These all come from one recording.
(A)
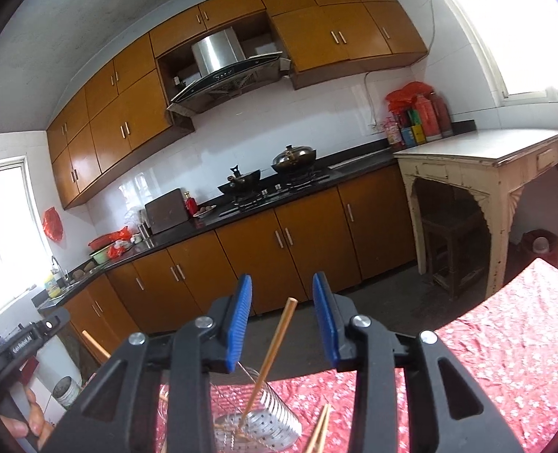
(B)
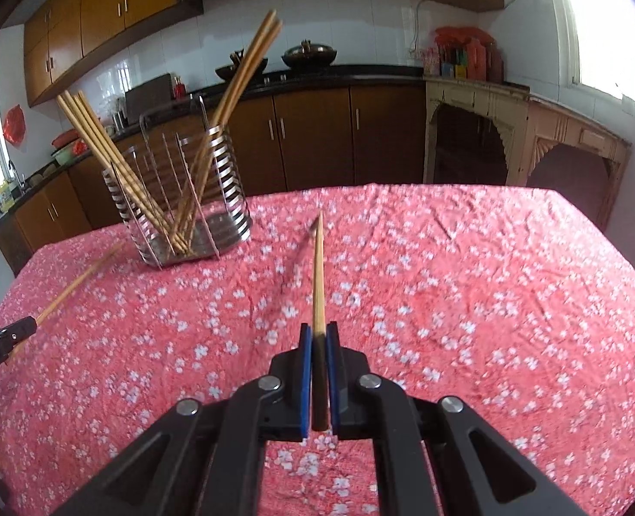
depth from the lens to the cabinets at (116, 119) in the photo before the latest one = 1.31 m
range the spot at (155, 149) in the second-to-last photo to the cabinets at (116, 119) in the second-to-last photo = 0.46 m
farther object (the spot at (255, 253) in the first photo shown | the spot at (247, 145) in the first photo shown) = The spot at (247, 145) in the first photo shown
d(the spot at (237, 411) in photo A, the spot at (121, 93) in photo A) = 2.05 m
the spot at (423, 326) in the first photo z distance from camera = 0.88 m
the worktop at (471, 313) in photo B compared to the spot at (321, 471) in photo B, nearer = The spot at (321, 471) in photo B
